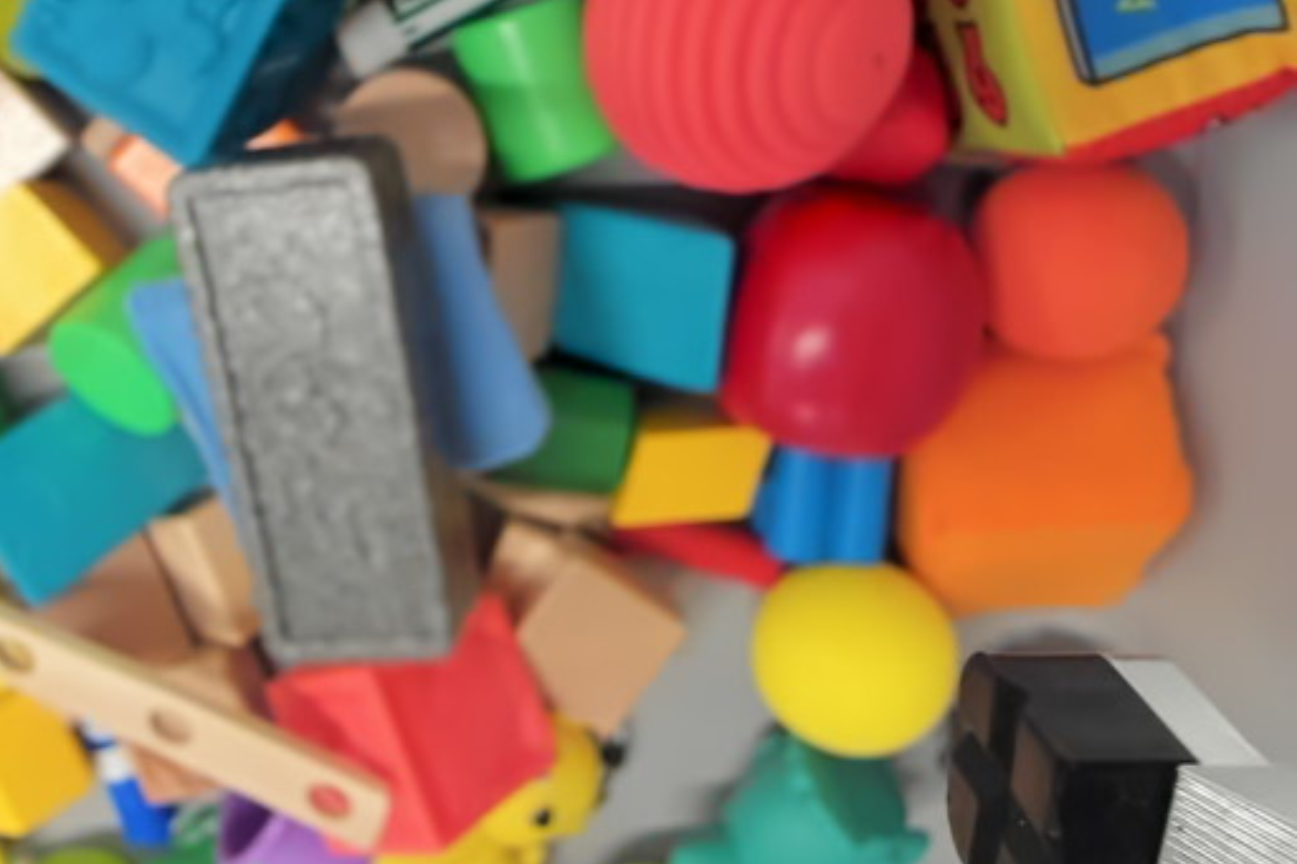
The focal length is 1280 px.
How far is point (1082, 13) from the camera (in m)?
0.32
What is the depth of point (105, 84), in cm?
31.3
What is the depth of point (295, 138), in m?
0.37
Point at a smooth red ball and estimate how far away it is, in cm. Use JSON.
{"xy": [860, 310], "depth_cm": 34.2}
